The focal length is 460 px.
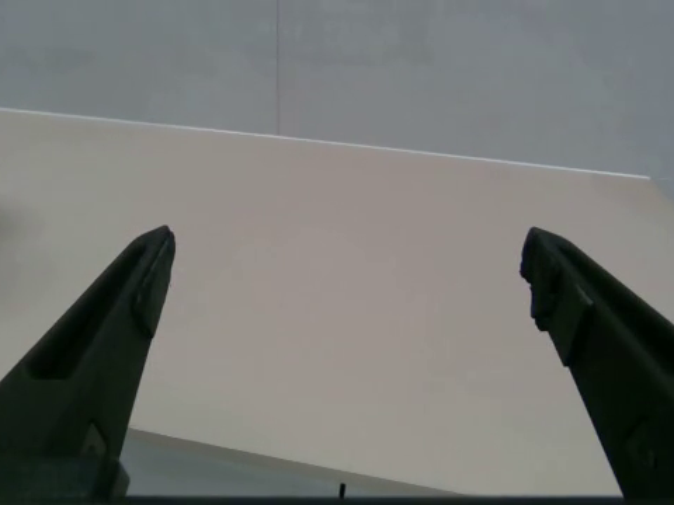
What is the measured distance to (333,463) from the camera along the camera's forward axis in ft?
1.040

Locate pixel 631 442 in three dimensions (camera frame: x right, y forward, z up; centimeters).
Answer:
(5.1, 8.1, -3.3)

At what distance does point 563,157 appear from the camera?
77.0cm

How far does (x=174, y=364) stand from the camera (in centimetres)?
36.6

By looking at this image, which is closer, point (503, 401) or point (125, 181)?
point (503, 401)

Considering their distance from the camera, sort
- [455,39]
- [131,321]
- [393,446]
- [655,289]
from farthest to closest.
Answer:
[455,39] > [655,289] > [393,446] > [131,321]

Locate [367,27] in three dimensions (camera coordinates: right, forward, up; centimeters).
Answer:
(4.4, 69.3, 34.0)

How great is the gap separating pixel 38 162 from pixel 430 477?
23.87 inches

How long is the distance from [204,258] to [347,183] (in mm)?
226

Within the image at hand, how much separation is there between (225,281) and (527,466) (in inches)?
11.56

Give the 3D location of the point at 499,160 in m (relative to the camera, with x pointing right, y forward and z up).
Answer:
(0.271, 0.785, 0.155)

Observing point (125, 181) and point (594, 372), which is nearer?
point (594, 372)

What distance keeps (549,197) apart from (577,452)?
0.381 meters

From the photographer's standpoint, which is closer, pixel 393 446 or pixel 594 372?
pixel 594 372

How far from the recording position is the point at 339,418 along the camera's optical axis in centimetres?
34.2

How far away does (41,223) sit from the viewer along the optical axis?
0.489 m

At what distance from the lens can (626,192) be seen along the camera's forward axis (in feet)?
2.174

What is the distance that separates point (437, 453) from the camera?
328 mm

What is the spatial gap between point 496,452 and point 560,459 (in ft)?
0.150

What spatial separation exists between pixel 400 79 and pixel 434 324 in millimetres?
461

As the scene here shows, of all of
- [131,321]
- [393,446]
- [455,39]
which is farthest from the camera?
[455,39]

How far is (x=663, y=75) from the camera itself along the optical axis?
2.242 feet

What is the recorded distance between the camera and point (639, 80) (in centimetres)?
69.1
